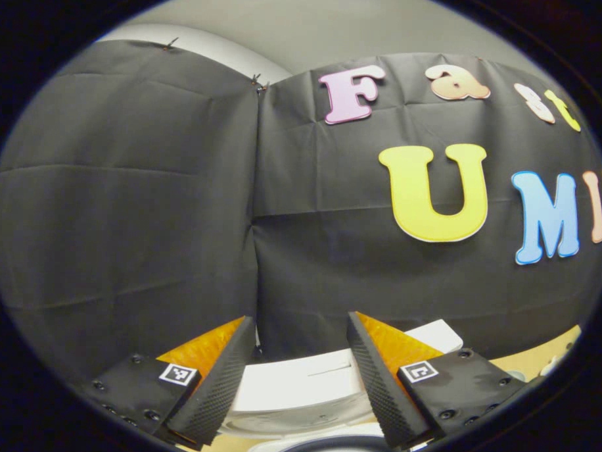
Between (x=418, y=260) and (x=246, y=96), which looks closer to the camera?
(x=418, y=260)

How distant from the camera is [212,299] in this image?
2.214ft

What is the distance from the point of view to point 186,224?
2.075ft

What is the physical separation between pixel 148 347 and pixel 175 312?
187mm

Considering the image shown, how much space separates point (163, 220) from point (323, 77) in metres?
1.006

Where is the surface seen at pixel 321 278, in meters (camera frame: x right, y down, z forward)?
(0.072, 0.206, 0.702)

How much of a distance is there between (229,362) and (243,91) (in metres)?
1.236

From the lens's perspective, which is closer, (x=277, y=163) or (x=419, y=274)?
(x=419, y=274)

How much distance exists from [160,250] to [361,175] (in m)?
0.711

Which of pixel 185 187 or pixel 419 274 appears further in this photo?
pixel 185 187

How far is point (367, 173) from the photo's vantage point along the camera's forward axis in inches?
25.81

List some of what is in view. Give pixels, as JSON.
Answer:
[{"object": "rice cooker", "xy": [303, 383]}]

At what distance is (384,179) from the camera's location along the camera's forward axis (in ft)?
2.048

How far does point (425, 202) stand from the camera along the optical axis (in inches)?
21.24

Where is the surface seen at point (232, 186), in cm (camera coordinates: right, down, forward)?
(-27.7, -18.1, 80.1)

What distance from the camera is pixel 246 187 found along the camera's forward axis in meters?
0.859

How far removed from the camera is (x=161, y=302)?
51.9 centimetres

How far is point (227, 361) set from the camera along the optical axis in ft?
0.272
